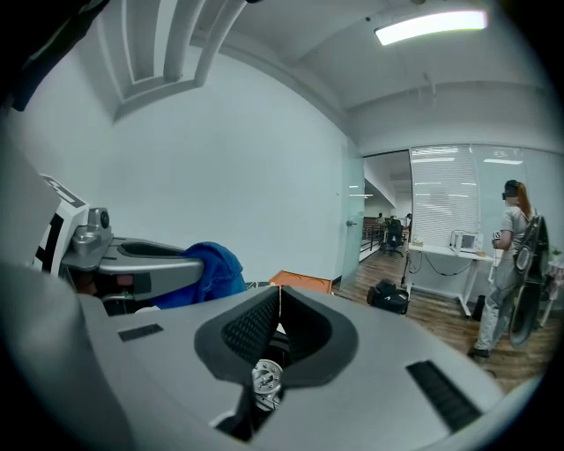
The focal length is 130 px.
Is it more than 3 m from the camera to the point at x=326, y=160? Nope.
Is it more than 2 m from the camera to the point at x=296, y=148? Nope.
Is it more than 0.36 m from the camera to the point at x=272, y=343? Nope.
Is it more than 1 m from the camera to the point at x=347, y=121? Yep.
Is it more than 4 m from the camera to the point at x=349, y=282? Nope.
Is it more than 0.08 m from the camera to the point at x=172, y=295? Yep.
